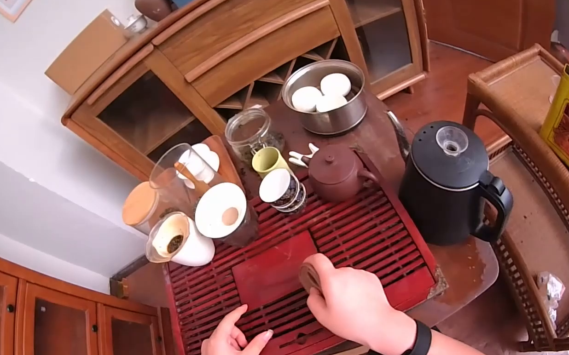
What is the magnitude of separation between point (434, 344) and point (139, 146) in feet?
3.961

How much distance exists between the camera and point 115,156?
982 mm

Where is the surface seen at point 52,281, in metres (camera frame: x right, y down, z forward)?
(-0.856, 0.342, 0.731)

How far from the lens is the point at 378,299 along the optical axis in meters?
0.283

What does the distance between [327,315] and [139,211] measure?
1.351 ft

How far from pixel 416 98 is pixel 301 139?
3.599 ft

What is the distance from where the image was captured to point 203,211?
40.5 centimetres

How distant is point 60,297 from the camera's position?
0.736 meters

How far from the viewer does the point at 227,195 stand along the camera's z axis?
1.342 ft

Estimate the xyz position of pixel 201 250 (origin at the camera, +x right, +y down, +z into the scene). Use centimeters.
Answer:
(-13.0, 11.3, 41.9)

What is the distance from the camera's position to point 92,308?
2.745ft

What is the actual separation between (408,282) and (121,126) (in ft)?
4.285

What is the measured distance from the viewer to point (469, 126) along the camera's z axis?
615mm

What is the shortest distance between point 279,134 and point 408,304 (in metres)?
0.411

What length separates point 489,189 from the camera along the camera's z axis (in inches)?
10.55

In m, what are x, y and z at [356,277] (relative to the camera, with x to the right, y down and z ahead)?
(0.083, 0.109, 0.297)

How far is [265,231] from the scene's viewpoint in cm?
45.0
